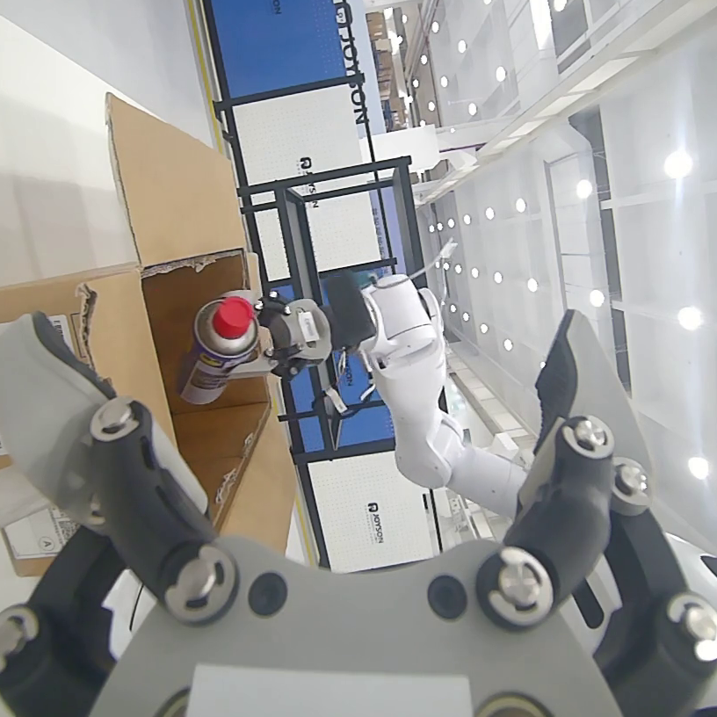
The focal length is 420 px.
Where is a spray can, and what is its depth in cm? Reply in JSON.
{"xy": [226, 334], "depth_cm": 39.2}
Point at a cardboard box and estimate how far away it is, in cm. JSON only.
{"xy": [183, 221], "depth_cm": 37.0}
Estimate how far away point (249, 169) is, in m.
3.338
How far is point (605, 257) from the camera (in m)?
5.092
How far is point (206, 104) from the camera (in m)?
3.092
